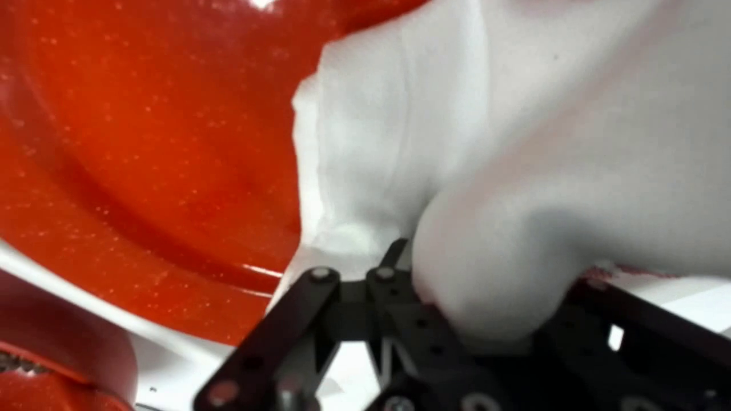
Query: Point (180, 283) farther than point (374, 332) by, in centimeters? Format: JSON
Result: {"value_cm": 7.9}
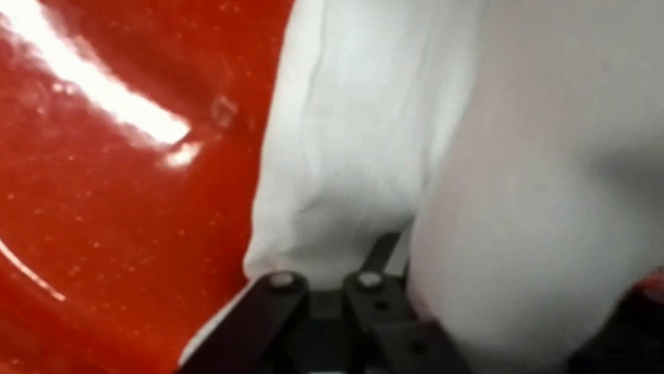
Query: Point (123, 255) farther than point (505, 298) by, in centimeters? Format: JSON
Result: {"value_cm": 7.2}
